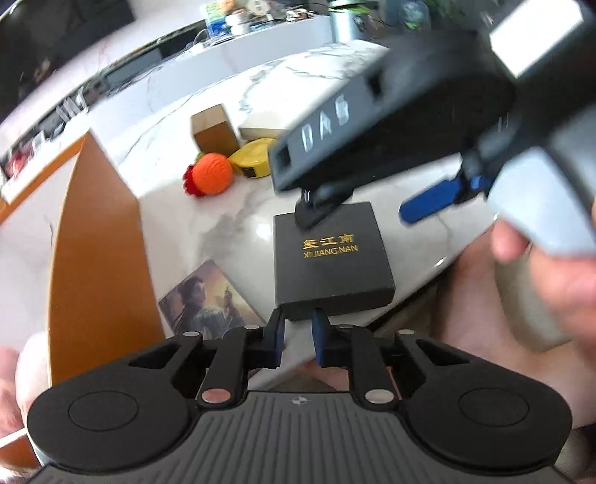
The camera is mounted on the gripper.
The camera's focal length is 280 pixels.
The estimated depth of pixel (460, 59) from the camera is 4.9 cm.
Depth comparison of pixel (156, 40) and pixel (370, 212): the farther is pixel (156, 40).
The range from the camera to pixel (100, 105) is 114.1 cm.
Pixel (124, 215) sits 21.9 cm from the camera.
Looking through the camera, pixel (438, 251) is about 19.2 cm away.
In camera coordinates, pixel (496, 295) has a depth of 16.5 cm.
distance from pixel (100, 105) to pixel (370, 212) is roughly 171.9 cm
